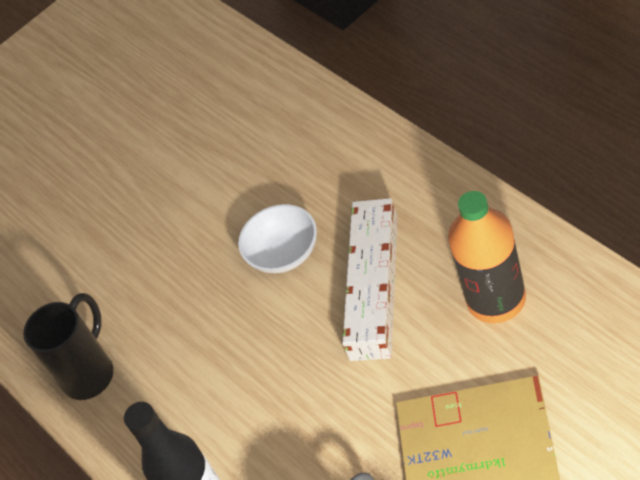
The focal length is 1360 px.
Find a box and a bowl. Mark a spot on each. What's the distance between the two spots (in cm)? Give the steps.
Box: pixel (370, 280), depth ≈ 155.1 cm
Bowl: pixel (278, 238), depth ≈ 166.5 cm
Offset in the image plane ≈ 11.9 cm
Depth offset = 166.5 - 155.1 = 11.4 cm
Straight-line distance = √(offset in the image plane² + depth offset²) = √(11.9² + 11.4²) = 16.5 cm
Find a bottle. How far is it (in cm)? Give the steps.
Location: (486, 260)
Edge pixels: (455, 264), (516, 249)
Apparent size = √((516 - 455)² + (264 - 249)²) = 63 px
Physical size ≈ 6.7 cm
Depth = focal length × physical size / apparent size = 1360 × 6.7 / 63 = 144.6 cm
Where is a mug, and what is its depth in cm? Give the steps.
Location: (77, 355)
Edge pixels: (54, 302), (86, 399)
Apparent size = √((86 - 54)² + (399 - 302)²) = 102 px
Physical size ≈ 12.5 cm
Depth = focal length × physical size / apparent size = 1360 × 12.5 / 102 = 166.7 cm
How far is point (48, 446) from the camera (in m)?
2.322
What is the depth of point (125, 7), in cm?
198.9
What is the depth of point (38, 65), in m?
1.960
